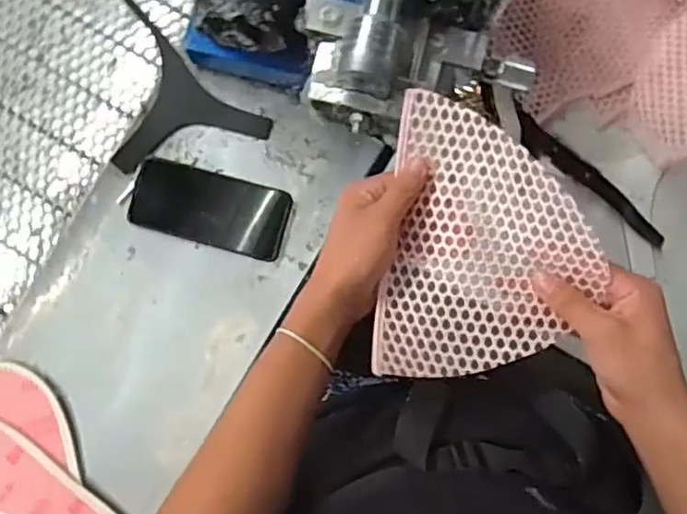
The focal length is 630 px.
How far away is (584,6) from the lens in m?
0.687

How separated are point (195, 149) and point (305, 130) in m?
0.121

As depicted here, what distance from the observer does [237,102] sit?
0.682 m

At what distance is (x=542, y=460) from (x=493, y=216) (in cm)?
17.2

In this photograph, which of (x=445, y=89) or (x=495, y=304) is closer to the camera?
(x=495, y=304)

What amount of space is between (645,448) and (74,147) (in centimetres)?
63.4

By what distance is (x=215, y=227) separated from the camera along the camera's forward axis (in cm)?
67.4

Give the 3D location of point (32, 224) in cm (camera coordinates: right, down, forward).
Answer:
(-35.4, -3.7, 70.0)

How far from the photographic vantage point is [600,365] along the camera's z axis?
0.435 metres

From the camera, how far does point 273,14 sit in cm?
54.0

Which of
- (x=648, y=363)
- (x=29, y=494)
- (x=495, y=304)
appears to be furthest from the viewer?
(x=29, y=494)

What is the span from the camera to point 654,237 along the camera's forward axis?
2.217ft

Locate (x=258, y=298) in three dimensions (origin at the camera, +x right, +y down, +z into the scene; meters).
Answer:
(-0.093, 0.045, 0.672)

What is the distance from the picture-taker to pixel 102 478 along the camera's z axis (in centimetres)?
65.3

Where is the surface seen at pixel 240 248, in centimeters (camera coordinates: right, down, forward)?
(-11.2, -0.9, 67.1)

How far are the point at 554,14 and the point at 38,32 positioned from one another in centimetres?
58.2

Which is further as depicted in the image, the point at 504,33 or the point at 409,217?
the point at 504,33

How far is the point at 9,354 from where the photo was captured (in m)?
0.643

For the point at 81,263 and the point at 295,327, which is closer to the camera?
the point at 295,327

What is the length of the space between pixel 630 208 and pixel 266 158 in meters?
0.390

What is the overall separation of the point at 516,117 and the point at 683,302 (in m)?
0.272

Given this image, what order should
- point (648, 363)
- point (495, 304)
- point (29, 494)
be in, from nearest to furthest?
point (648, 363) → point (495, 304) → point (29, 494)

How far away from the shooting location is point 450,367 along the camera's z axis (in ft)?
1.496
